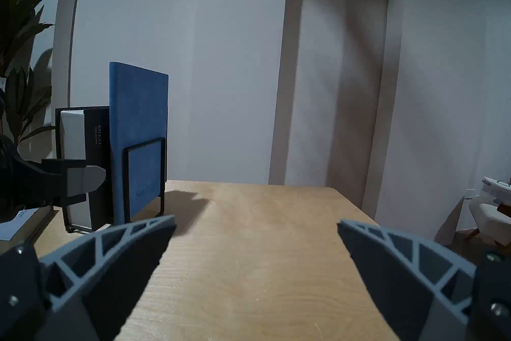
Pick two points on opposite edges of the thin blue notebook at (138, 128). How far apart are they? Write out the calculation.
True size ≈ 20.8 cm
Edges: (138, 212), (139, 67)
Apparent size = sqrt((139 - 138)^2 + (212 - 67)^2) = 145 px
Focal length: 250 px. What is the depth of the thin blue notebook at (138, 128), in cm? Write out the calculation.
Depth = focal length * true size / apparent size = 250 * 20.8 / 145 = 35.9 cm
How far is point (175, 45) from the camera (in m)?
1.48
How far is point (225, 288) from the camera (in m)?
0.28
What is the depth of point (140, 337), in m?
0.20
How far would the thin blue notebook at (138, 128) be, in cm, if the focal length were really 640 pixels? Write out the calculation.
Depth = focal length * true size / apparent size = 640 * 20.8 / 145 = 91.8 cm
